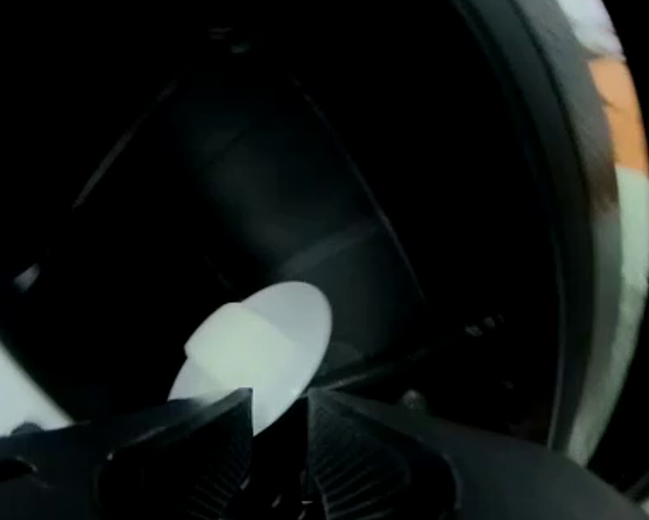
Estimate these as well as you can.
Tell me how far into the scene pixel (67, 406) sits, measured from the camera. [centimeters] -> 12.4 centimeters, roughly.
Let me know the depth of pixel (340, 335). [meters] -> It's roughly 0.454 meters from the lens.
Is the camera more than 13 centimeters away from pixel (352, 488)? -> No
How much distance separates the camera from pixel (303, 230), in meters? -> Somewhere near 0.378 meters.
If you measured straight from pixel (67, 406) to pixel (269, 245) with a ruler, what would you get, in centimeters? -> Estimated: 31.4 centimeters.
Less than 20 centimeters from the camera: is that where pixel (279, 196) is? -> No
